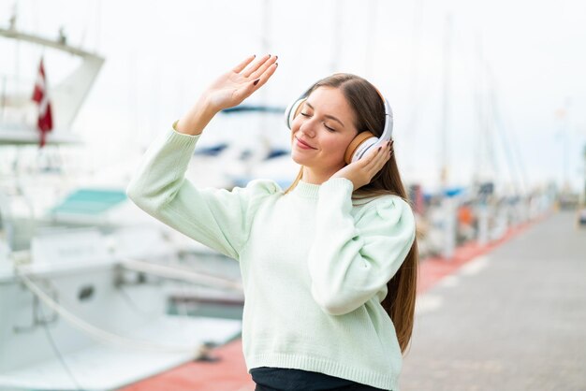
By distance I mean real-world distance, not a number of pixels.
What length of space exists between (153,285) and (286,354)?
7943 mm

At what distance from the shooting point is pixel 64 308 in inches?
299

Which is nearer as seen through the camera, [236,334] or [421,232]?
[421,232]

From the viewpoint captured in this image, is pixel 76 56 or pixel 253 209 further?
pixel 76 56

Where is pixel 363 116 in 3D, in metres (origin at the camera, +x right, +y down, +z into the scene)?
(0.17, -0.19, 1.77)

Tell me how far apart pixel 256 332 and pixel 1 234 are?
19.7 ft

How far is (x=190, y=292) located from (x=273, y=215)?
36.9 ft

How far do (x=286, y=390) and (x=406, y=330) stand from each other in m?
0.49

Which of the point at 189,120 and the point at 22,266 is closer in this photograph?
the point at 189,120

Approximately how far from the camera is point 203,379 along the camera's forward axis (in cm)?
669

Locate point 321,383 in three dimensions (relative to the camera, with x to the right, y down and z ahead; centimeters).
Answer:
(6, 42, 165)

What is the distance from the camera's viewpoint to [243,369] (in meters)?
6.98

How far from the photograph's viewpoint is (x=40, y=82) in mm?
6738

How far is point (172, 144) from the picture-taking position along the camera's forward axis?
1.75 metres

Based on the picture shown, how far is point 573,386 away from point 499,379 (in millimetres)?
591

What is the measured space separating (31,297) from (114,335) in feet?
3.52

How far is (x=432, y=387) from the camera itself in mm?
5969

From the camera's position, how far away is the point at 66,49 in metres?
6.96

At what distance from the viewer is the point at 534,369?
6.50 metres

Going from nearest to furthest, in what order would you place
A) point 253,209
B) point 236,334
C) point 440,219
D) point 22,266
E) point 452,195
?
point 253,209, point 22,266, point 236,334, point 440,219, point 452,195

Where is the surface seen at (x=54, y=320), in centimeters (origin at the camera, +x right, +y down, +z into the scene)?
(-246, 129, 757)

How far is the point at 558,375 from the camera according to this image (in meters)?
6.27

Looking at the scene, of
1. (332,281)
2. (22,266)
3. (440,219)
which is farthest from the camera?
(440,219)
